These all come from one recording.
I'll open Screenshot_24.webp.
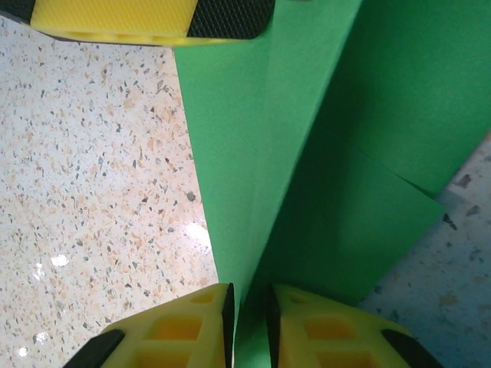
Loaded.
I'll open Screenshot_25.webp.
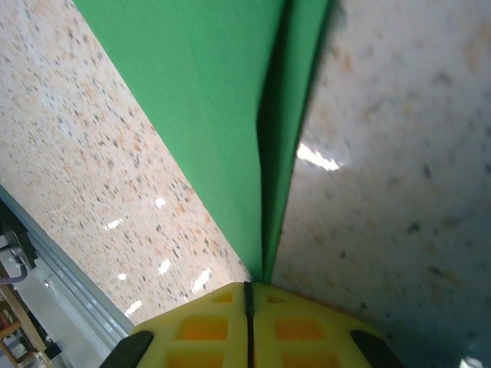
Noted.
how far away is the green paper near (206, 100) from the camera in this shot Its depth is about 7.6 cm.
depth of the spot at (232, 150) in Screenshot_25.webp The camera is 7.7 cm from the spot at (232, 150) in Screenshot_25.webp.
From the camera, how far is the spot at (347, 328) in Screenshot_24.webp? The depth is 6.6 cm.
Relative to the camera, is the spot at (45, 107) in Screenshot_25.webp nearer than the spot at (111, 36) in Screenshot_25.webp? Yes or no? no
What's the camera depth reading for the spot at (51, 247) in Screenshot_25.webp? Close to 27.8 cm.
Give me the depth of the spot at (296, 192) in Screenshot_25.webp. It's about 6.7 cm away.
